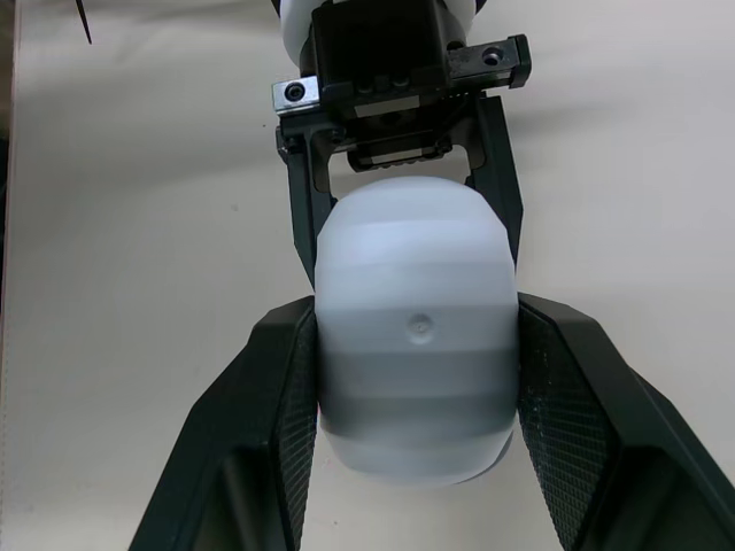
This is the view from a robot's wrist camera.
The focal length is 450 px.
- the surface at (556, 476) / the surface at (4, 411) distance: 24.1 centimeters
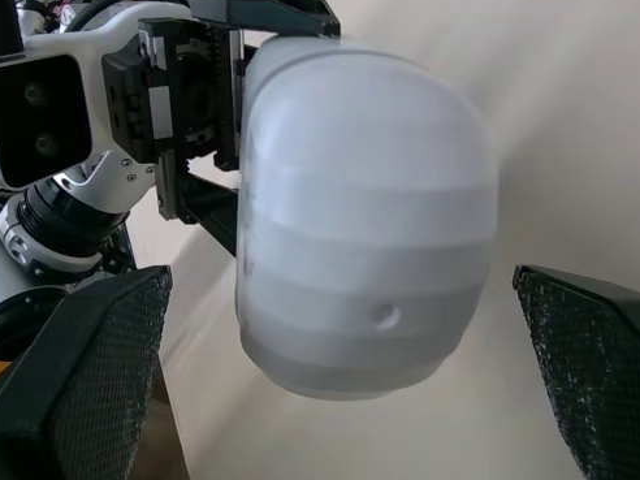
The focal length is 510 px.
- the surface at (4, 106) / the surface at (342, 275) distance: 12.7 centimeters
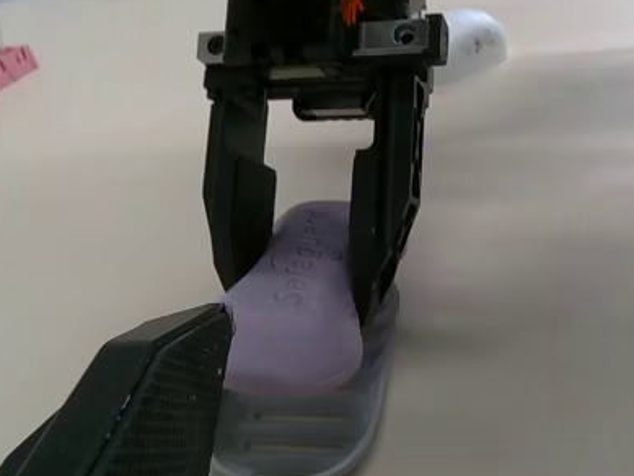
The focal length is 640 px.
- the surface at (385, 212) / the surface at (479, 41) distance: 25.9 centimeters
